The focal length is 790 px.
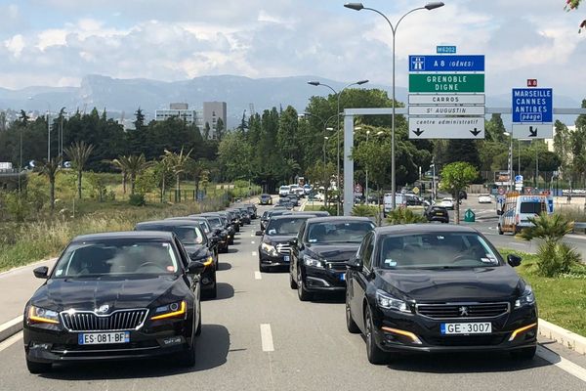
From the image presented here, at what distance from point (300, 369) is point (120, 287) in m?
2.15

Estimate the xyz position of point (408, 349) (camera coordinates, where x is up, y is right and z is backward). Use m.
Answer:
(-1.56, 1.18, -8.00)

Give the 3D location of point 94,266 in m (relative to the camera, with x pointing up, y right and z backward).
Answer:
(-0.87, -2.43, -9.62)

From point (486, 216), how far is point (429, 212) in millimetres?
18122

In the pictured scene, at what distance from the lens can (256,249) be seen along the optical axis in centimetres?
3331

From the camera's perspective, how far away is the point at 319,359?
904 centimetres

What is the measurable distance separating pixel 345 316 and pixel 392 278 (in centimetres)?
406

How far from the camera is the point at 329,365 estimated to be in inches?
342

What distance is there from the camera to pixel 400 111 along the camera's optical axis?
37.6 m

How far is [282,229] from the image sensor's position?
22469 millimetres

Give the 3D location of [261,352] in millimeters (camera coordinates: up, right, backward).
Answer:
(-1898, -384, -9523)

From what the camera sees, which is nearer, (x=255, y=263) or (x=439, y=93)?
(x=255, y=263)

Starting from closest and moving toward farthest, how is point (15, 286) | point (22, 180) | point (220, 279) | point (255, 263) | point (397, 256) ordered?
point (397, 256), point (15, 286), point (220, 279), point (255, 263), point (22, 180)

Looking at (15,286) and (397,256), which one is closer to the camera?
(397,256)

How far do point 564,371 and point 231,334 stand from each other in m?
4.61

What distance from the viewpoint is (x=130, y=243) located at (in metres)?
10.0

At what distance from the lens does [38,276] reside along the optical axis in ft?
31.7

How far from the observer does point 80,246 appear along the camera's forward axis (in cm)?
993

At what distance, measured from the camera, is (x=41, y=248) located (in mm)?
26578

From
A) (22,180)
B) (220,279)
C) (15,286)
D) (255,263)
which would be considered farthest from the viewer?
(22,180)

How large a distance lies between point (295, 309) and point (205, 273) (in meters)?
2.39

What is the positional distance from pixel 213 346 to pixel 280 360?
133cm

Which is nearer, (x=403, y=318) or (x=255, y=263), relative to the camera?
(x=403, y=318)
